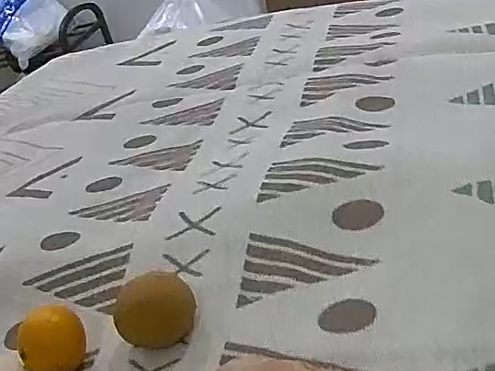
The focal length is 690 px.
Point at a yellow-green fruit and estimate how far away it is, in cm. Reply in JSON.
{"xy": [157, 304], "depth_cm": 21.6}
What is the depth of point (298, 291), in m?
0.228
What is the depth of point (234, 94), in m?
0.365
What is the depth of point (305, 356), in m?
0.206
